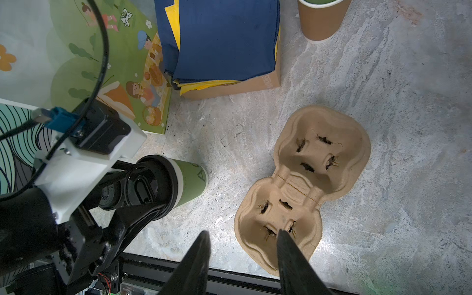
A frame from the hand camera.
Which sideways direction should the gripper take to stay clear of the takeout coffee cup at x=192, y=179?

Right

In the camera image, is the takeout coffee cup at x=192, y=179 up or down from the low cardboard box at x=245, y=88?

Down

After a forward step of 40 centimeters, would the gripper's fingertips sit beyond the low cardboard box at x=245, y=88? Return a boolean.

True

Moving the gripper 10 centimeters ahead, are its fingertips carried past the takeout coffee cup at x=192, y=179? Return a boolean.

False

